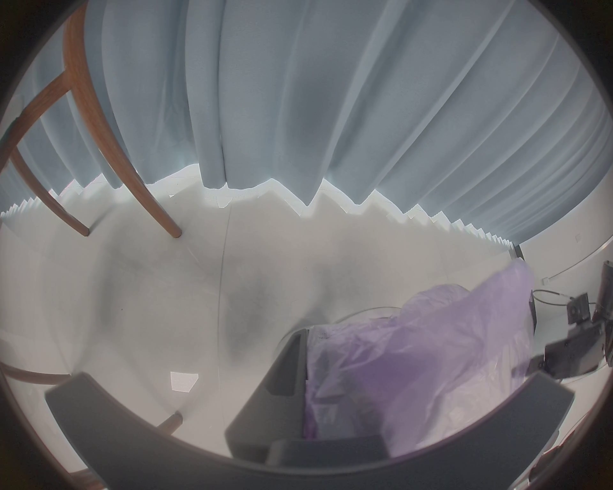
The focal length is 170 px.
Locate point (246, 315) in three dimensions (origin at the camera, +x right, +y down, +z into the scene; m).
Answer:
(-0.125, 0.146, 0.319)

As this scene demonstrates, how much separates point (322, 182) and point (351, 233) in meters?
0.198

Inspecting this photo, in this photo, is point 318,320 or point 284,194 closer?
point 318,320

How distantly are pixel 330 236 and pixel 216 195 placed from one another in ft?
1.099

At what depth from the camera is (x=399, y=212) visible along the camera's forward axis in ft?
1.883

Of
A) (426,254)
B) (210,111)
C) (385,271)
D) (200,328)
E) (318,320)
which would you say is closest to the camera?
(210,111)

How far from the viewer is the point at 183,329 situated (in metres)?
0.268

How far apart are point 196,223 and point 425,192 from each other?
66.9 centimetres

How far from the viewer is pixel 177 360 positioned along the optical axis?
0.781ft

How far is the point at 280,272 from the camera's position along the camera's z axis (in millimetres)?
376

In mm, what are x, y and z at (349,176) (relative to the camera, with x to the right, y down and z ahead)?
(122, -194, 441)

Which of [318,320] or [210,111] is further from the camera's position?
[318,320]

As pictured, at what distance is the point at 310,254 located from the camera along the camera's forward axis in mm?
414

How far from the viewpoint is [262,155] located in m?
0.351

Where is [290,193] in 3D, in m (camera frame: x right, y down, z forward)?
(-0.046, -0.152, 0.473)

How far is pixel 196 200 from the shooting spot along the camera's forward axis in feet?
1.273

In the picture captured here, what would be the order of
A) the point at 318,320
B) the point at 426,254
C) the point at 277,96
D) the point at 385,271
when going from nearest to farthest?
the point at 277,96
the point at 318,320
the point at 385,271
the point at 426,254

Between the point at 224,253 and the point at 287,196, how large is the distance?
237 millimetres

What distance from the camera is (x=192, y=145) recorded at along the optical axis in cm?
34.1

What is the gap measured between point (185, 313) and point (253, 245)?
0.707ft

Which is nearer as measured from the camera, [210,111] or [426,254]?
[210,111]

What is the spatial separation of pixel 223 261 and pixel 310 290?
0.210m

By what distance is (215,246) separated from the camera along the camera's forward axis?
14.07 inches
